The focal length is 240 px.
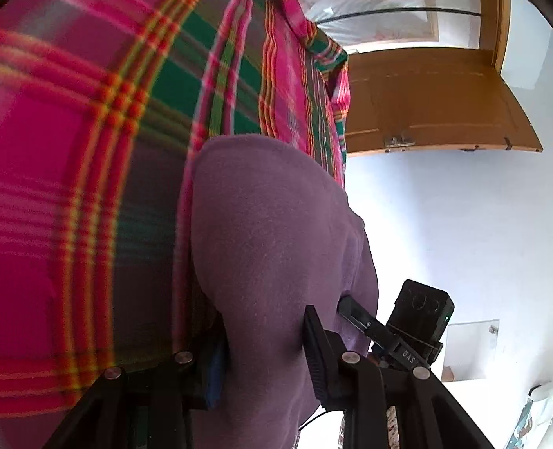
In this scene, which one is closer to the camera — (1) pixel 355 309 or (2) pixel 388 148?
(1) pixel 355 309

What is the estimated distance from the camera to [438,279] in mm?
1195

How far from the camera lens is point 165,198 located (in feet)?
0.396

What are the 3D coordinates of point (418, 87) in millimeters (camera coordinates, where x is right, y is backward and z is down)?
(933, -1189, -922)

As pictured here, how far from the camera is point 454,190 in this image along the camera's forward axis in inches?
46.95

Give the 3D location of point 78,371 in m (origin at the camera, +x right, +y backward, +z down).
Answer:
(-0.085, -0.061, 0.060)

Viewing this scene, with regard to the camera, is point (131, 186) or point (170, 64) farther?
point (170, 64)

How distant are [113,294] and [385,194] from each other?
5.109 feet

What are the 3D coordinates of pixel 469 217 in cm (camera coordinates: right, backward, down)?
(118.6, -112.8, -7.7)

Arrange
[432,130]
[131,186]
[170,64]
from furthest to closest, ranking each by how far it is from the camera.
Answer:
[432,130] > [170,64] > [131,186]

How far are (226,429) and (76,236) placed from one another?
10.8 centimetres

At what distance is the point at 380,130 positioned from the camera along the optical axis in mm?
1234

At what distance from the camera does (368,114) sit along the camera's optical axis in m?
1.306

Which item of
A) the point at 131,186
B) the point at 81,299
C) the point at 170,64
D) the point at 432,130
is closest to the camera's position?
the point at 81,299

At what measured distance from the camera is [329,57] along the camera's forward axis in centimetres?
44.0

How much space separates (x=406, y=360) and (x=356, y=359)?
0.155 m

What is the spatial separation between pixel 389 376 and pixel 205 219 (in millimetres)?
106

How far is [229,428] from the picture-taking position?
7.7 centimetres

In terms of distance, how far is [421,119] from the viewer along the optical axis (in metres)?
1.128

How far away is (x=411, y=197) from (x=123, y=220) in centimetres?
155.3

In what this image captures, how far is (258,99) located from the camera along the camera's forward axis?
8.65 inches

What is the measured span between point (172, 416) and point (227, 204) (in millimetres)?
92

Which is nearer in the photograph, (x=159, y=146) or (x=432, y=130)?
(x=159, y=146)
